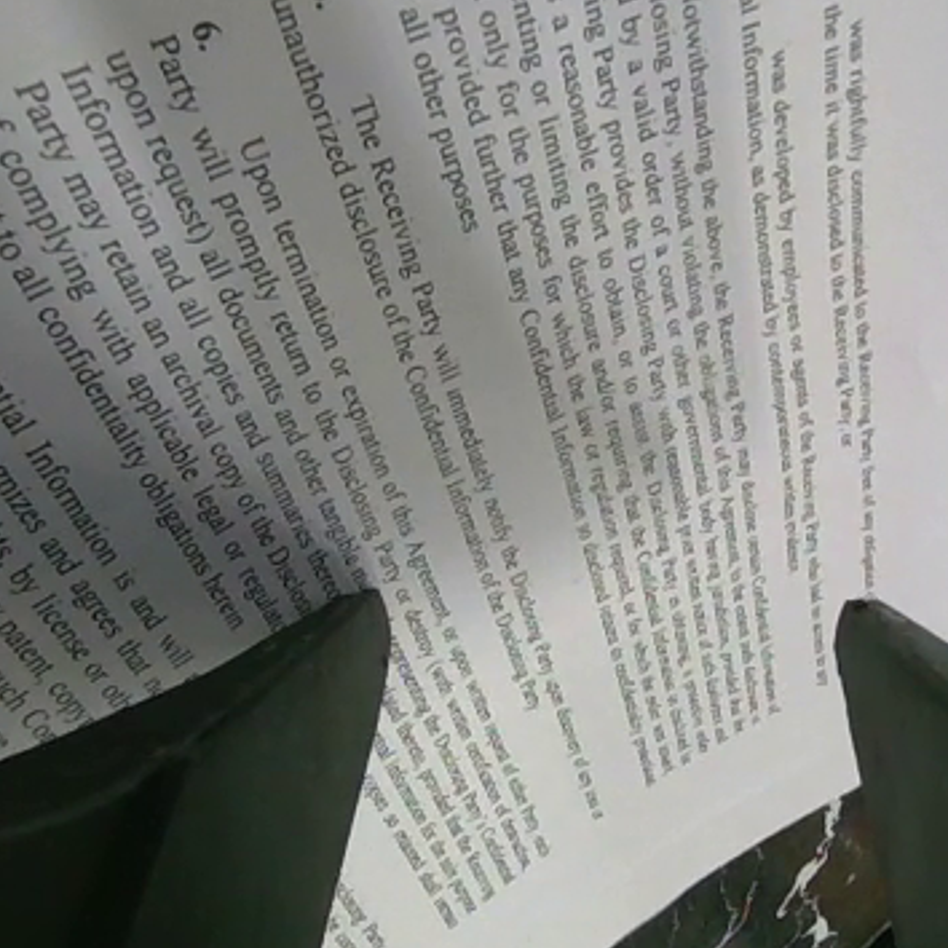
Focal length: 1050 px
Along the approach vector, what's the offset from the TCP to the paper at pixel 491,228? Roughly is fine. about 3 centimetres
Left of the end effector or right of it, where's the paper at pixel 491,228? left
